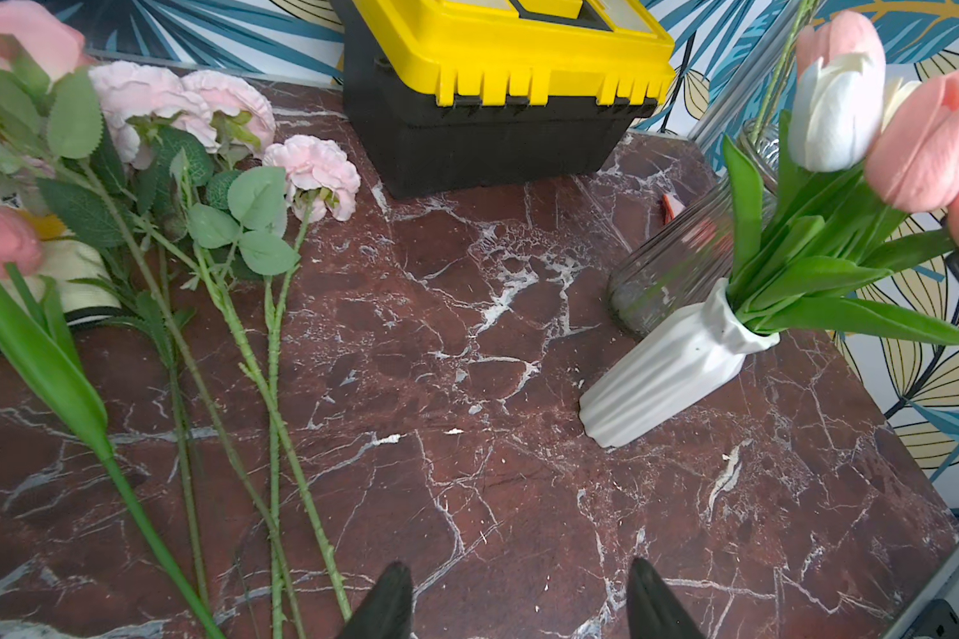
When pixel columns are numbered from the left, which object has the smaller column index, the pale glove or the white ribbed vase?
The pale glove.
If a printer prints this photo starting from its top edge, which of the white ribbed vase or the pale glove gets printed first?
The pale glove.
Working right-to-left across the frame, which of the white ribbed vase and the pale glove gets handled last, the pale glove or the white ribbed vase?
The pale glove.
